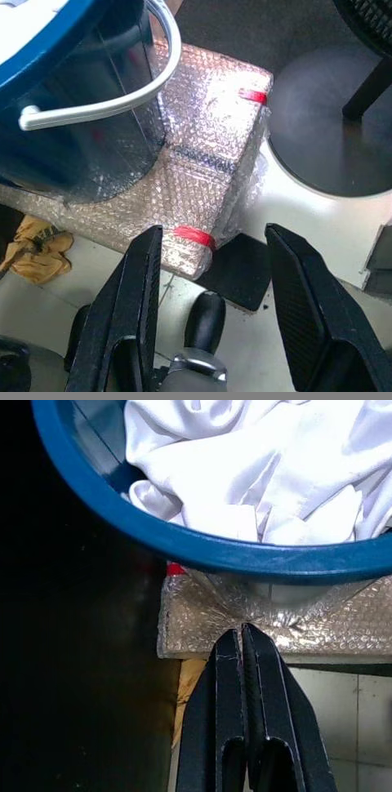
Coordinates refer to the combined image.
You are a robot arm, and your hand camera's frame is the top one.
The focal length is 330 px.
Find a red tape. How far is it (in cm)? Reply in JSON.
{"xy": [191, 236], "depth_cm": 47.0}
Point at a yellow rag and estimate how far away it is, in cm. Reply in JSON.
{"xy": [34, 249], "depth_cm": 77.2}
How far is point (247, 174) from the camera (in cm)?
59.5
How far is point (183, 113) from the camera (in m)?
0.502
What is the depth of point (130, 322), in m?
0.070
